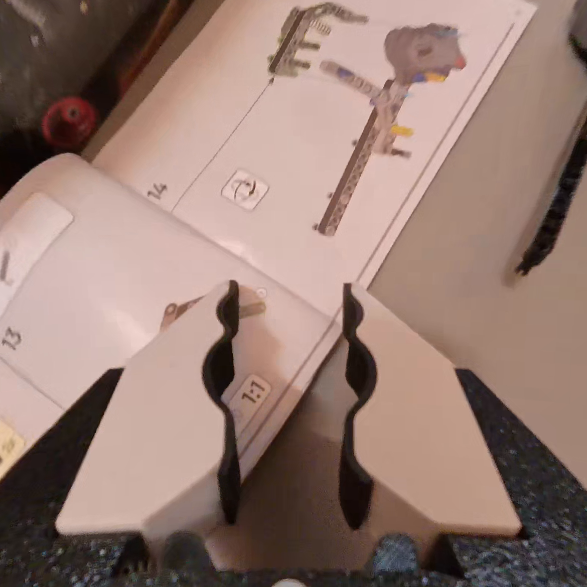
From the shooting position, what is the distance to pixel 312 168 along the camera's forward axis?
0.611 ft

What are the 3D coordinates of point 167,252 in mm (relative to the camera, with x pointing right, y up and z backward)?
(-48, 15, -156)

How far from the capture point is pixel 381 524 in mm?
68

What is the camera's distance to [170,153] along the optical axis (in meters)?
0.184

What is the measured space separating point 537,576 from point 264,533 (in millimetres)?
119

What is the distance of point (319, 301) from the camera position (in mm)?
170

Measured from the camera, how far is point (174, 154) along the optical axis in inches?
7.23

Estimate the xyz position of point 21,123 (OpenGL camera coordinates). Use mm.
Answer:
(-95, 59, -147)

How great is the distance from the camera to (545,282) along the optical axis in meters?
0.181

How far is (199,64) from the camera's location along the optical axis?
19.6 cm

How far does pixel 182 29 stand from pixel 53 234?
118 millimetres

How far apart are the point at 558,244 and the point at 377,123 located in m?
0.099

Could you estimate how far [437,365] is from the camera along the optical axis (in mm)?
95

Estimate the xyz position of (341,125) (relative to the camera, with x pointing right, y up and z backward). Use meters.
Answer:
(0.022, 0.076, -0.193)

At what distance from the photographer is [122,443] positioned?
7.4cm

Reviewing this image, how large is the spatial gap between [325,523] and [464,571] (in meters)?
0.111
